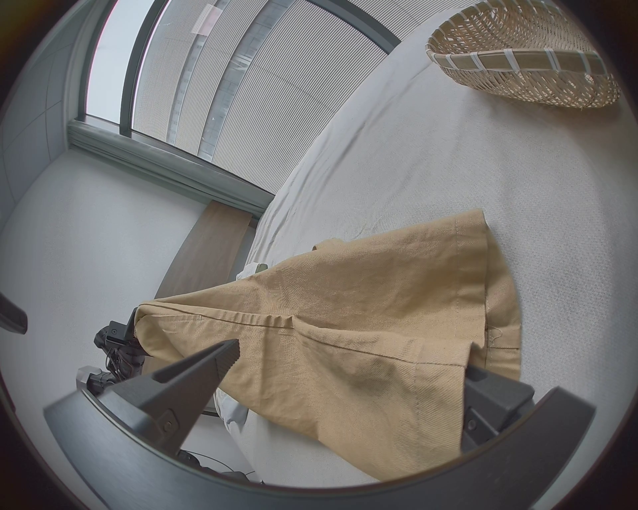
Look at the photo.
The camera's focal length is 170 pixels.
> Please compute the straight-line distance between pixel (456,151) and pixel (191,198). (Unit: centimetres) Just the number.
176.4
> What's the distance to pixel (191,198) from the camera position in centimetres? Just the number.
127.8
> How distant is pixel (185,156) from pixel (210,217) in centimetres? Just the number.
58.4
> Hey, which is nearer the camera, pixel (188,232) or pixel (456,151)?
pixel (456,151)
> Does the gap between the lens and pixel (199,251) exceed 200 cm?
nope
